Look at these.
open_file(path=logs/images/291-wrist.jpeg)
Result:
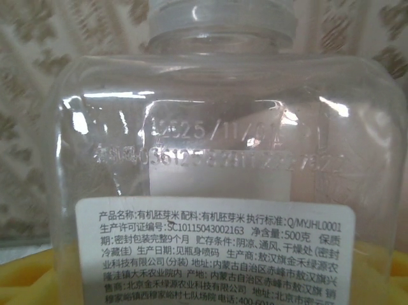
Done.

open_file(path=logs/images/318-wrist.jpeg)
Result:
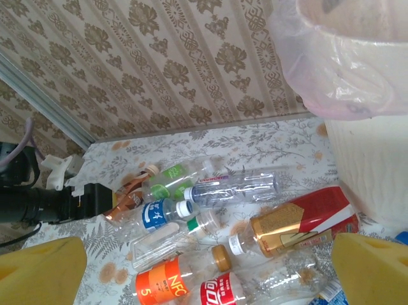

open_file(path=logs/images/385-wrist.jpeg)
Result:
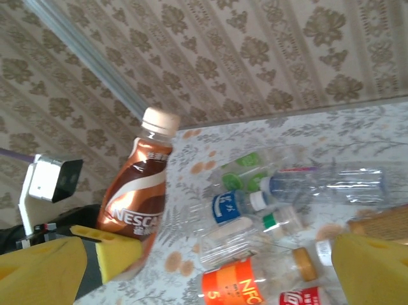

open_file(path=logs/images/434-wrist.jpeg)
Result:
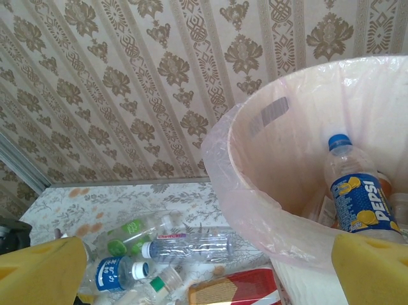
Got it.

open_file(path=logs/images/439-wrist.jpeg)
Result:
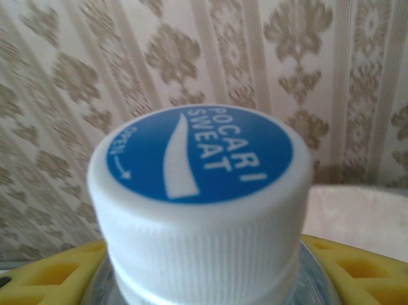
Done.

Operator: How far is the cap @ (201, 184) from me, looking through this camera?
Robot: about 2.1 in
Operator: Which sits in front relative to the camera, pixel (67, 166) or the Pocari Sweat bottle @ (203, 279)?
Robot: the Pocari Sweat bottle @ (203, 279)
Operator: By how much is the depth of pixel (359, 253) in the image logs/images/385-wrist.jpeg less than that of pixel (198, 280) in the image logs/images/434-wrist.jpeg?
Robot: 15.1 in
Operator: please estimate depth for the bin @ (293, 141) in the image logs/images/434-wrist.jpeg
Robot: about 15.2 in
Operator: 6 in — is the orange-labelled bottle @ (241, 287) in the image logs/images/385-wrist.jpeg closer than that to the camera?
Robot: nope
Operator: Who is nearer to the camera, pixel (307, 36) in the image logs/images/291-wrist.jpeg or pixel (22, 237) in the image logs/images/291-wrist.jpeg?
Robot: pixel (307, 36) in the image logs/images/291-wrist.jpeg
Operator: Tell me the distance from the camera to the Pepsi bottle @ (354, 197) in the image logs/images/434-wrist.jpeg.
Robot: about 11.2 in
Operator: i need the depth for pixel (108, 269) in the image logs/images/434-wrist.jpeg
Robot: about 18.1 in
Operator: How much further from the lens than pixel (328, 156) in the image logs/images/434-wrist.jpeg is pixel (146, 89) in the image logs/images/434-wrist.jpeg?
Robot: about 6.8 in
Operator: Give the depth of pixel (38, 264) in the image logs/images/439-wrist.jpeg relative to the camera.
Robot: about 2.7 in
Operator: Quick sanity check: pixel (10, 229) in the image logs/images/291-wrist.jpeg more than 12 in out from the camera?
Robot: yep
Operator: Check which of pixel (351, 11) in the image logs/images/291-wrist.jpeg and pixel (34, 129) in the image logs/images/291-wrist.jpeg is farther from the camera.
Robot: pixel (34, 129) in the image logs/images/291-wrist.jpeg
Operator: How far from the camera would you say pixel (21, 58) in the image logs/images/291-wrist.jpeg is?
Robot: about 12.3 in
